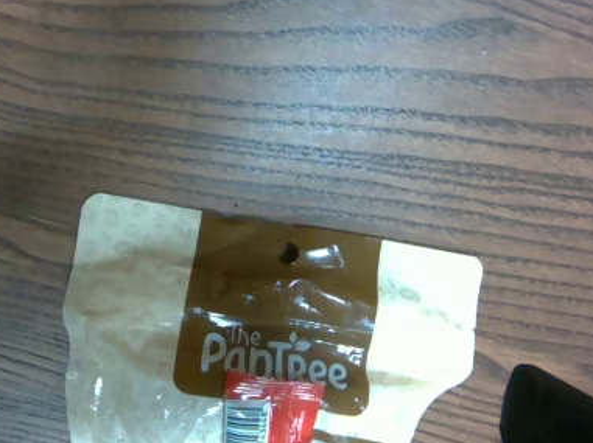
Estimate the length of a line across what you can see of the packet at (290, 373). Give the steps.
Actual size ≈ 13.9 cm
Edges: (68, 339), (434, 396)
Size in pixels = sqrt((434 - 68)^2 + (396 - 339)^2) = 370 px
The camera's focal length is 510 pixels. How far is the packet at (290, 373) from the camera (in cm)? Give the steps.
Depth = focal length * actual size / size in pixels = 510 * 13.9 / 370 = 19.2 cm
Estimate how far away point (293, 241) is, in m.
0.189
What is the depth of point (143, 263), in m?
0.184
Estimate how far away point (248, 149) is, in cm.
18.7
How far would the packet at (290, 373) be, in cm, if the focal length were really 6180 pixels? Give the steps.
Depth = focal length * actual size / size in pixels = 6180 * 13.9 / 370 = 232.2 cm
